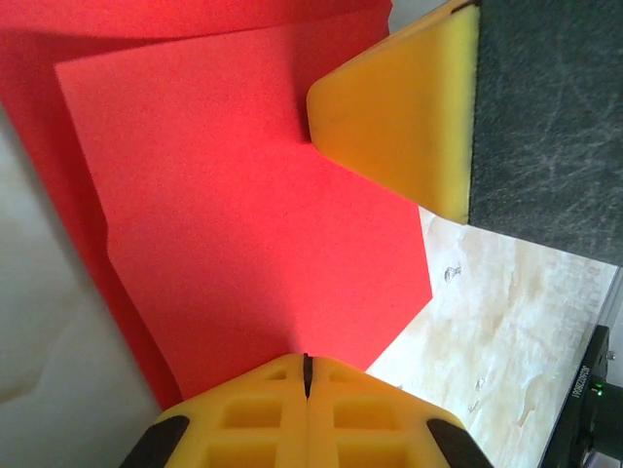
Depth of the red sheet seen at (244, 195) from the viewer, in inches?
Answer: Approximately 3 inches.
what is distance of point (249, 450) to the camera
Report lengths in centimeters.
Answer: It's roughly 6 centimeters from the lens.
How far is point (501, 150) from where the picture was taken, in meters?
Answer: Depth: 0.06 meters.
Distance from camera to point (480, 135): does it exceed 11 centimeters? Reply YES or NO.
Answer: NO.
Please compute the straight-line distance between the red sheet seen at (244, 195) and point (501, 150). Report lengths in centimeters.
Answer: About 5 centimeters.
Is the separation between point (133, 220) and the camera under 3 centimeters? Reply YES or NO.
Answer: NO.
